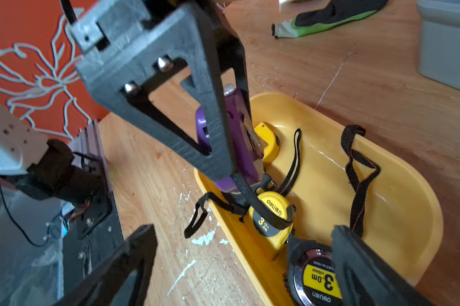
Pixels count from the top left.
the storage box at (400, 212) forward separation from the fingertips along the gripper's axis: 3.5 inches.
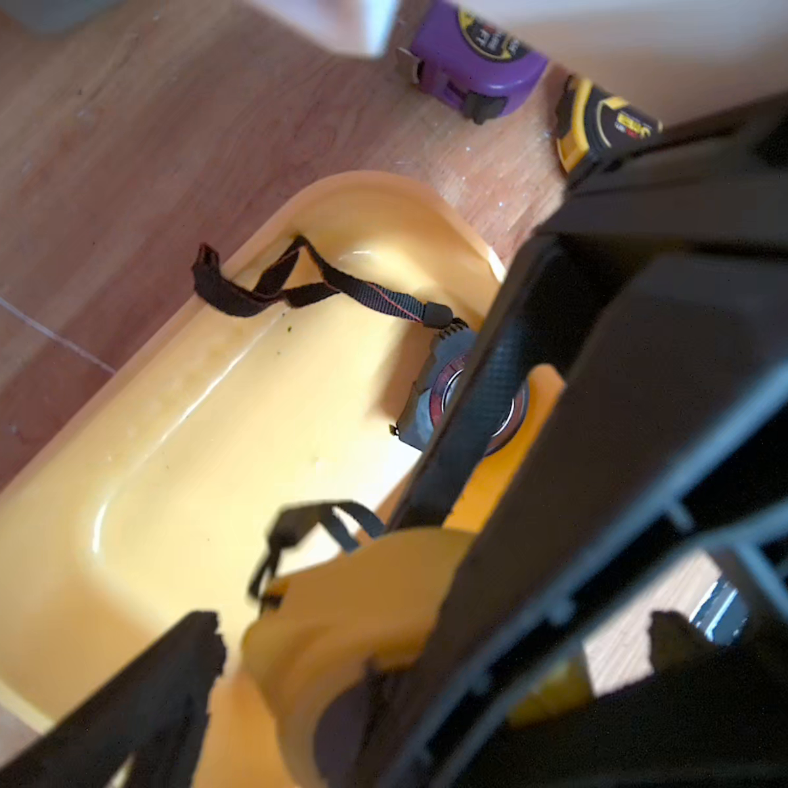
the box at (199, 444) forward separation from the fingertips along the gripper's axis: 5.1 inches.
